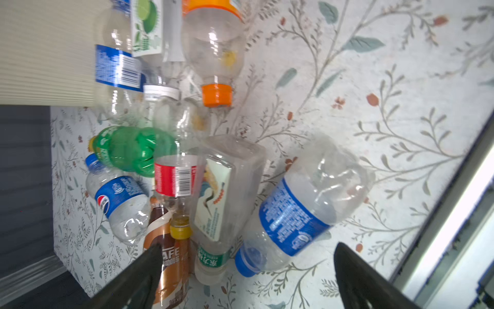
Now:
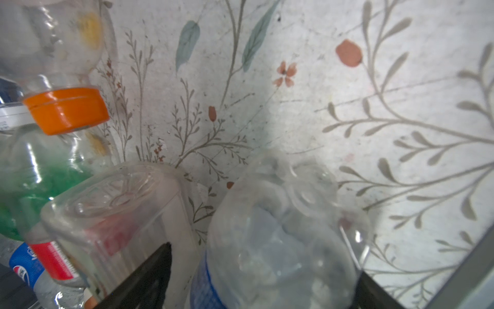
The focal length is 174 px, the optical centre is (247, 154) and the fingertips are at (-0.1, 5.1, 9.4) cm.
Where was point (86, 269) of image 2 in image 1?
[216, 180]
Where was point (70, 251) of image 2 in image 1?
[210, 167]
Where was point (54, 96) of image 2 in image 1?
[217, 86]
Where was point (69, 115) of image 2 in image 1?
[219, 97]
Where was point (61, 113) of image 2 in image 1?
[216, 95]
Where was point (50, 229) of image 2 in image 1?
[207, 152]
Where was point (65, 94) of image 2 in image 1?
[221, 87]
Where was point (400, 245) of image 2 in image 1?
[389, 210]
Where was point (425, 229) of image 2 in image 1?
[404, 200]
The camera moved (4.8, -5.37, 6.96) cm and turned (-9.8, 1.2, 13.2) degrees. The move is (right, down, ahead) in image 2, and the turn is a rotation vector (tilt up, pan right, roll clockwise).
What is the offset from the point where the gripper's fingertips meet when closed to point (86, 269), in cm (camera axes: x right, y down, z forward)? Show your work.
Match in image 1: (216, 180)
Lens distortion: small
Without the rotation = (216, 180) rotated by (9.8, -1.2, -13.2) degrees = (216, 157)
Shift in x = 216 - 86 = 130 px
Pixels from centre = 216 - 247 = -31 px
Depth = (focal length * move right - pixels from centre * move ahead) / shift = (174 * 4.8 - (-31) * 6.96) / 130 = (835.2 - (-215.76)) / 130 = 1050.96 / 130 = 8.1 cm
Right of the camera ~ -7.5 cm
Down from the camera ~ 5.0 cm
Offset = (right, down, depth) - fingertips = (-7.5, 5.0, 8.1) - (-0.1, 5.1, 9.4) = (-7.4, -0.1, -1.3) cm
Would the fingertips close on that exact spot? no
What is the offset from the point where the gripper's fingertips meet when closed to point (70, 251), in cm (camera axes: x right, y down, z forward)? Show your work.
Match in image 1: (210, 167)
Lens distortion: small
Without the rotation = (210, 167) rotated by (9.8, -1.2, -13.2) degrees = (207, 146)
Shift in x = 207 - 70 = 137 px
Pixels from centre = 207 - 247 = -40 px
Depth = (focal length * move right - pixels from centre * move ahead) / shift = (174 * 4.8 - (-40) * 6.96) / 137 = (835.2 - (-278.4)) / 137 = 1113.6 / 137 = 8.1 cm
Right of the camera ~ -8.3 cm
Down from the camera ~ 4.3 cm
Offset = (right, down, depth) - fingertips = (-8.3, 4.3, 8.1) - (-0.1, 5.1, 9.4) = (-8.2, -0.8, -1.3) cm
Would the fingertips close on that exact spot? no
